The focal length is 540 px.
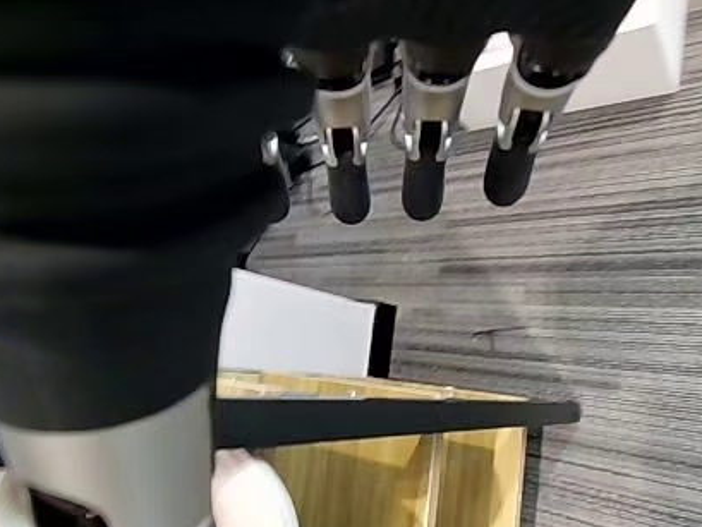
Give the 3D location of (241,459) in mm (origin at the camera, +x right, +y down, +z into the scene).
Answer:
(-46, 83, 216)

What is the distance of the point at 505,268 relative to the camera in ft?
2.217

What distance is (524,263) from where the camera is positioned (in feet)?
2.177

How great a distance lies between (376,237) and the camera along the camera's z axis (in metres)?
0.805

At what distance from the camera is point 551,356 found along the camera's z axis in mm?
620

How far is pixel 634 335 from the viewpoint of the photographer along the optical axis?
57.8 centimetres

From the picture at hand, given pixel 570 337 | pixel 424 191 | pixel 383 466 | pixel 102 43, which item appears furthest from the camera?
pixel 570 337

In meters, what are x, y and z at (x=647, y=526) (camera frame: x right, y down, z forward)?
(0.299, 0.265, 0.530)

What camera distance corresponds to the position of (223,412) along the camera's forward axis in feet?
0.666

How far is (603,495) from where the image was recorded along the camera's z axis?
1.828 ft

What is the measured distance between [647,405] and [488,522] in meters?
0.204

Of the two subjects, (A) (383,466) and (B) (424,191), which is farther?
(A) (383,466)

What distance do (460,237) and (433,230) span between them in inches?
1.68

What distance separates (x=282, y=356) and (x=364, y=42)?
54.5cm

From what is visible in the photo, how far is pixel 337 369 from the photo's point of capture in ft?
2.200

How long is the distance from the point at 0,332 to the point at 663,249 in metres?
0.641

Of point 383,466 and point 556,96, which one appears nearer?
point 556,96

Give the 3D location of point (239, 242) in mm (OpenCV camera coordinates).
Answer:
(-13, -2, 63)

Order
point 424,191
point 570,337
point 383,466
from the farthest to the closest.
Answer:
point 570,337
point 383,466
point 424,191

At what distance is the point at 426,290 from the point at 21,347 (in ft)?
2.273

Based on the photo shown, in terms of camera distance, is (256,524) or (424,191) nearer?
(424,191)

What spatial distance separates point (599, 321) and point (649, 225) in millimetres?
112

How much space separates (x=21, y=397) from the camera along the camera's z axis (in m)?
0.060
